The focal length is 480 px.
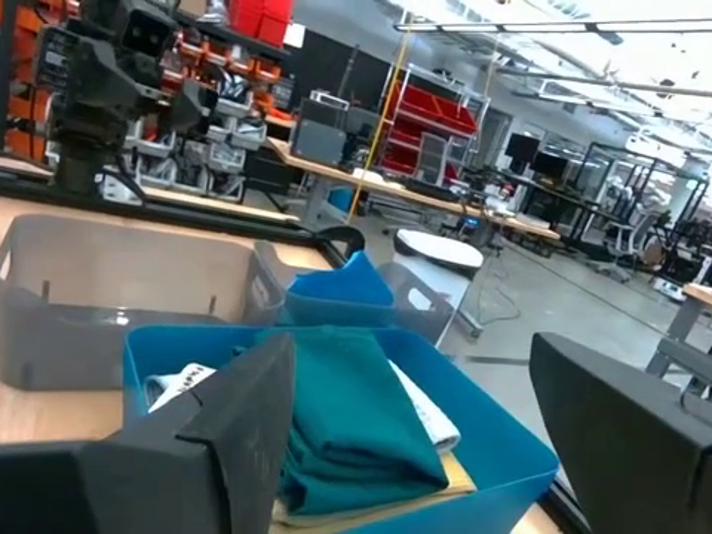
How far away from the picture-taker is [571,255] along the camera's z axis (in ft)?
19.57

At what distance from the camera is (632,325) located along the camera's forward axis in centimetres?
436.7

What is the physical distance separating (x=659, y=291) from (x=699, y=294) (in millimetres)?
3882

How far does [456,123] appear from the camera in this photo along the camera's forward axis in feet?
16.13

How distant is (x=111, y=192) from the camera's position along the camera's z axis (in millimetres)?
694

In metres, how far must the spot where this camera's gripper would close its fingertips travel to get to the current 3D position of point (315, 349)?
0.24

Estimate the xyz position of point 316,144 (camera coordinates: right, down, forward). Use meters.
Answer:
(-0.192, -0.606, 2.402)

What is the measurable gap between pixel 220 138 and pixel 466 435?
2064mm

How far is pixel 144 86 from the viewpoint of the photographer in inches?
20.48

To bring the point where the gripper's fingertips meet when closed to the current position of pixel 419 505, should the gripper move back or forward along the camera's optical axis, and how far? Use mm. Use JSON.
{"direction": "forward", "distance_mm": 179}

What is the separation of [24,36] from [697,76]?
5.36 meters

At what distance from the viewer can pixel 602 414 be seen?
0.08 metres

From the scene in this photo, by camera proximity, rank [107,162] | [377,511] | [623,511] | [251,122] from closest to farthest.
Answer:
[623,511] < [377,511] < [107,162] < [251,122]

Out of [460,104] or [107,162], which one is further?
[460,104]

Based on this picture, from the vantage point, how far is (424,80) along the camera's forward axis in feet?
16.80

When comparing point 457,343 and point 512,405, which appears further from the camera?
point 457,343

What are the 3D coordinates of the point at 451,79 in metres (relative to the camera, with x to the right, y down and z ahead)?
(1.056, -2.060, 5.257)

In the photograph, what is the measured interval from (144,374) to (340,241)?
1.783 ft

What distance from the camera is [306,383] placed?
0.987 feet

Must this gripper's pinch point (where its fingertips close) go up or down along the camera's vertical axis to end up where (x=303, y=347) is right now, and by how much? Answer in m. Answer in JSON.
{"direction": "down", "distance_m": 0.038}

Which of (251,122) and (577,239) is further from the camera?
(577,239)

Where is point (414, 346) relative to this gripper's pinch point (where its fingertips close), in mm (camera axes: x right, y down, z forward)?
(39, 53, 328)

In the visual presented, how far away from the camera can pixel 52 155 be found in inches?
25.54

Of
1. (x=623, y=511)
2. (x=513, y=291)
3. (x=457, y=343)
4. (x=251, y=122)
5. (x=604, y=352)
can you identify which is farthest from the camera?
(x=513, y=291)

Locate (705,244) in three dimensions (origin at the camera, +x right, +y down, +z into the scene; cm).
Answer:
(389.6, -25.7, 518.1)

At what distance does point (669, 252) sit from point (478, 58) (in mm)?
3080
